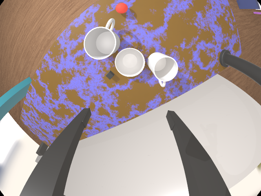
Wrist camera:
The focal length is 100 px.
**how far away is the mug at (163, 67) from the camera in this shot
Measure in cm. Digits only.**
35.6

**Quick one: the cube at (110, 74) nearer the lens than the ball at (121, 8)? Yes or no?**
No.

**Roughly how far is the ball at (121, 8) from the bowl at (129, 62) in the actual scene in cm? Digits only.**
19.6

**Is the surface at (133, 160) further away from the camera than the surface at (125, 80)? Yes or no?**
Yes.

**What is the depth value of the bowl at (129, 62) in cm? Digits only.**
34.7

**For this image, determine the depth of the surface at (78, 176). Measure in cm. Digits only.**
64.7

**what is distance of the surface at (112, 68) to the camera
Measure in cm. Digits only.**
36.3

